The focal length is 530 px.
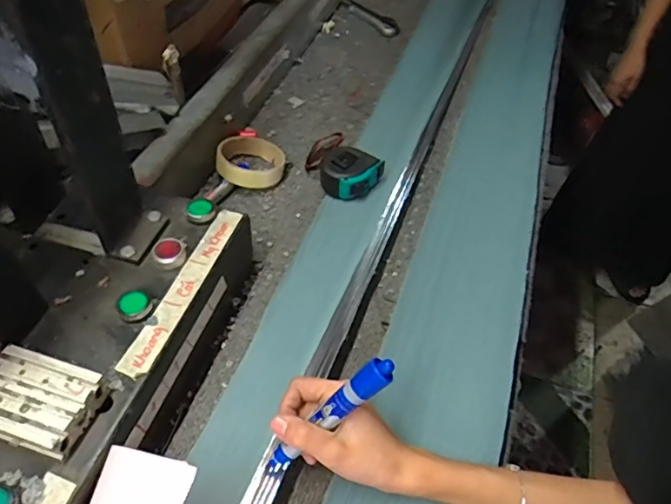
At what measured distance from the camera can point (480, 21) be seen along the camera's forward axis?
104.5cm

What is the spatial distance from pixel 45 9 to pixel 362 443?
35.9 cm

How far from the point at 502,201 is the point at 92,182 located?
488 millimetres

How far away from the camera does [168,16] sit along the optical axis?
682 millimetres

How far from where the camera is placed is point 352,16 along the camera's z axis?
3.364 feet

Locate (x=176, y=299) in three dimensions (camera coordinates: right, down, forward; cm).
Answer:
(-14.0, 4.2, 46.7)

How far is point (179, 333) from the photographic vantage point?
451mm

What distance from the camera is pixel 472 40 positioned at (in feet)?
3.489

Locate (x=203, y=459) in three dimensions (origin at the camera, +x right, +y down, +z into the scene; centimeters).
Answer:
(-11.0, 17.4, 44.6)

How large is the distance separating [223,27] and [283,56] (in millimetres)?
104

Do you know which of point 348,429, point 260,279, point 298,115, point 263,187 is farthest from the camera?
point 298,115

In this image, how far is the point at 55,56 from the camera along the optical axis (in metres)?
0.352

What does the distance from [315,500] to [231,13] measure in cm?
77.3

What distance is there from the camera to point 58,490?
358 millimetres

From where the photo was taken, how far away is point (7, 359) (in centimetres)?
39.1

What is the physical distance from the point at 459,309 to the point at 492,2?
800 mm

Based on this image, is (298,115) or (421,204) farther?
(298,115)

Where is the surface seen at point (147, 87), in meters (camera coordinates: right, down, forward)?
(-0.227, -0.199, 0.642)

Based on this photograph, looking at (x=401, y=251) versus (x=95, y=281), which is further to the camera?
(x=401, y=251)

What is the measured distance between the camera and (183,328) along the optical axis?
45.7 cm

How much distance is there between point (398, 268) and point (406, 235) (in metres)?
0.054

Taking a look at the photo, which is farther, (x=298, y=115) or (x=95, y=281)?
(x=298, y=115)

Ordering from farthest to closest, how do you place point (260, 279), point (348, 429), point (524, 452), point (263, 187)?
point (524, 452)
point (263, 187)
point (260, 279)
point (348, 429)
